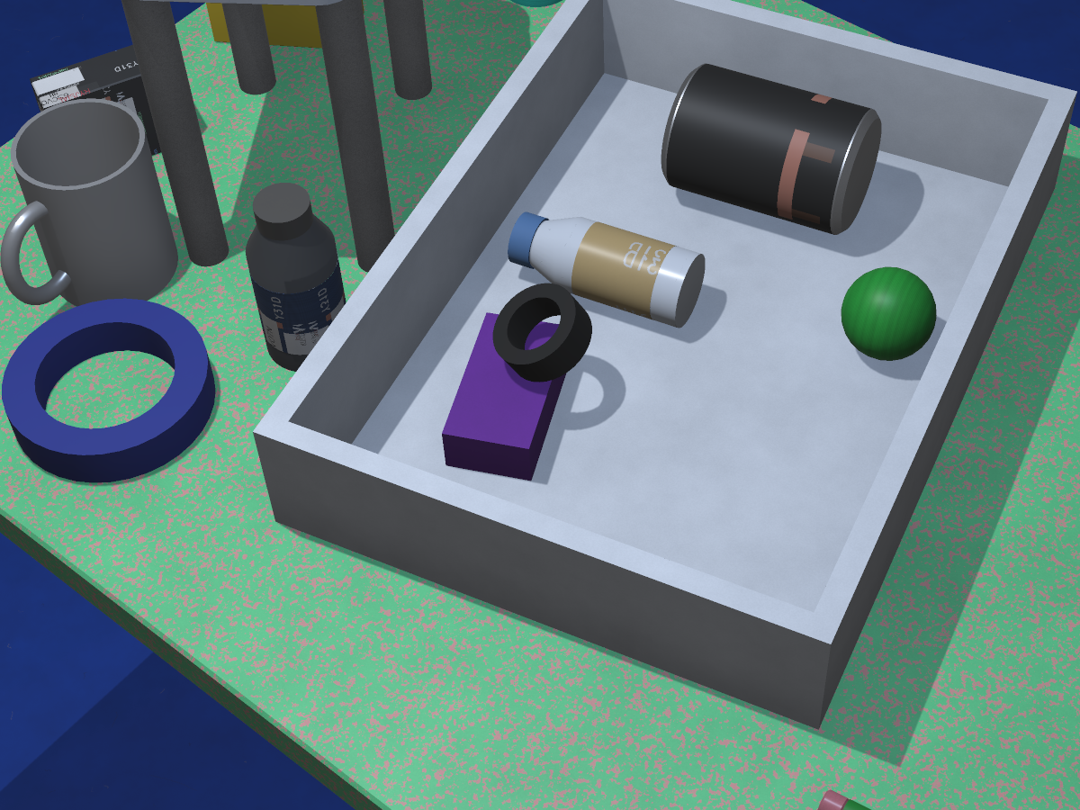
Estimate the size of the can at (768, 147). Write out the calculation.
True size ≈ 12.2 cm
Edges: (667, 118), (871, 177)
Apparent size = √((871 − 667)² + (177 − 118)²) = 212 px
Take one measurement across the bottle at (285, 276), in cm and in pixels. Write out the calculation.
True size ≈ 4.7 cm
Edges: (252, 284), (339, 265)
Apparent size = √((339 − 252)² + (284 − 265)²) = 89 px
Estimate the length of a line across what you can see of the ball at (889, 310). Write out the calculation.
True size ≈ 5.0 cm
Edges: (867, 355), (909, 272)
Apparent size = √((909 − 867)² + (355 − 272)²) = 93 px
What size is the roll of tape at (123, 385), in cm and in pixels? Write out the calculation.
True size ≈ 11.0 cm
Edges: (10, 423), (208, 357)
Apparent size = √((208 − 10)² + (423 − 357)²) = 209 px
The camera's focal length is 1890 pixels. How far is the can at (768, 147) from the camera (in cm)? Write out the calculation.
Depth = focal length × true size / apparent size = 1890 × 12.2 / 212 = 108.8 cm
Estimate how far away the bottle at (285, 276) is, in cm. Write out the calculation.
Depth = focal length × true size / apparent size = 1890 × 4.7 / 89 = 99.8 cm
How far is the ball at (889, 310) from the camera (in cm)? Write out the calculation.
Depth = focal length × true size / apparent size = 1890 × 5.0 / 93 = 101.6 cm
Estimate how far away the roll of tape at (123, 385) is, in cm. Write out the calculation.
Depth = focal length × true size / apparent size = 1890 × 11.0 / 209 = 99.5 cm
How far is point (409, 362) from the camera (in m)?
1.048
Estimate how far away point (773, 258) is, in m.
1.087
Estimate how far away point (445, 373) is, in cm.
104.2
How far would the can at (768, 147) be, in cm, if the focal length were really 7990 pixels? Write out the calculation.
Depth = focal length × true size / apparent size = 7990 × 12.2 / 212 = 459.8 cm
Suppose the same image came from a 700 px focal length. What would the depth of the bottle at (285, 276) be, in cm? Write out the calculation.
Depth = focal length × true size / apparent size = 700 × 4.7 / 89 = 37.0 cm
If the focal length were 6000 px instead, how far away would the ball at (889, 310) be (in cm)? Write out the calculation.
Depth = focal length × true size / apparent size = 6000 × 5.0 / 93 = 322.6 cm
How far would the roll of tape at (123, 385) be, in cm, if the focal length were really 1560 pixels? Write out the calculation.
Depth = focal length × true size / apparent size = 1560 × 11.0 / 209 = 82.1 cm
